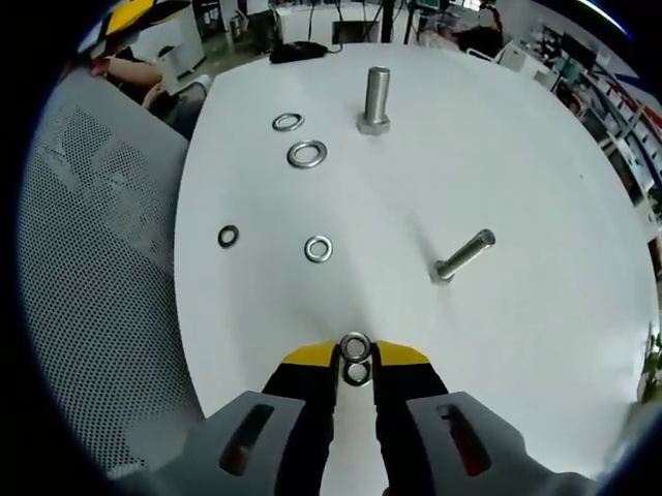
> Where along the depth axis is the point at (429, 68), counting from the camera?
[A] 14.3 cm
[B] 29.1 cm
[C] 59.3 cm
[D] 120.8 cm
B
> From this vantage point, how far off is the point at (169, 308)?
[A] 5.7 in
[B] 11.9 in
A
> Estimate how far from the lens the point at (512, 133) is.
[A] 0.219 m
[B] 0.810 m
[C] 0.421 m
A
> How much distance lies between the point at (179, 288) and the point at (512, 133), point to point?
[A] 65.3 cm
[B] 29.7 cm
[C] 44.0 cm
C
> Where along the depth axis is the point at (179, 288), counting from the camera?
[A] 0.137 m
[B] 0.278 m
A
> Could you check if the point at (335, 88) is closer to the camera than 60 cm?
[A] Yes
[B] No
A
